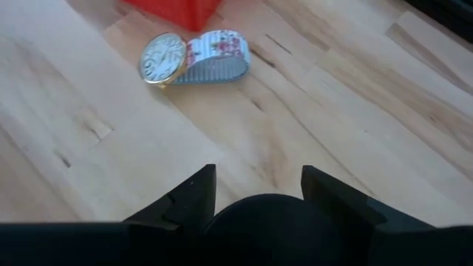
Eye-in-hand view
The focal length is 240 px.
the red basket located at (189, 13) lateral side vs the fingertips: Left
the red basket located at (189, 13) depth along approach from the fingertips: 11 centimetres
